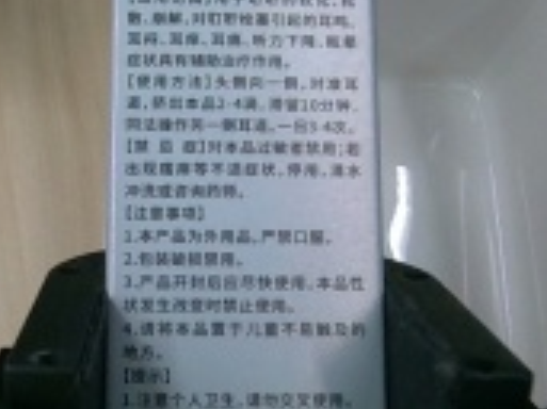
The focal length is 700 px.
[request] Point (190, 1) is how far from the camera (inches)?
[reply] Around 3.7 in
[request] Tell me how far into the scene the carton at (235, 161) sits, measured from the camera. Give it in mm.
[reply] Around 91 mm
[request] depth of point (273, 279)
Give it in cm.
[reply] Around 8.9 cm
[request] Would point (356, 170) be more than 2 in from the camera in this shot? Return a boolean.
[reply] True
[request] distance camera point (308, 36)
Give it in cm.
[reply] Around 9.6 cm
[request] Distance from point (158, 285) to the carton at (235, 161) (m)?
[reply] Around 0.019 m
